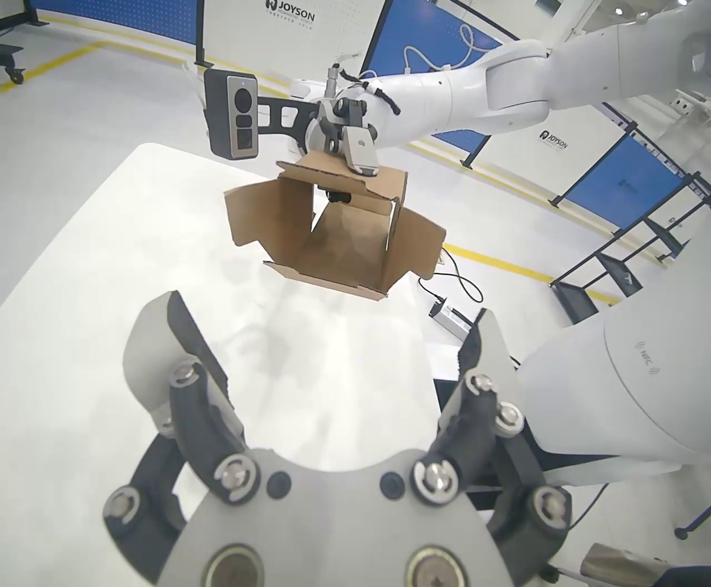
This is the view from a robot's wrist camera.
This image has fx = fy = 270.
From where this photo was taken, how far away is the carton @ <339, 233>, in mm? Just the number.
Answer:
259
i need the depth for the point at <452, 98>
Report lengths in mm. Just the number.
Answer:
342
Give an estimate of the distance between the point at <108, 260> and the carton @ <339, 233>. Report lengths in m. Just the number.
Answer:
0.336
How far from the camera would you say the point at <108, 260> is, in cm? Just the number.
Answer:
35.6
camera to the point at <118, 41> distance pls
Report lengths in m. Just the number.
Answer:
2.087
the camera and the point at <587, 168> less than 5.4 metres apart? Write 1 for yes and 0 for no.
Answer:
1
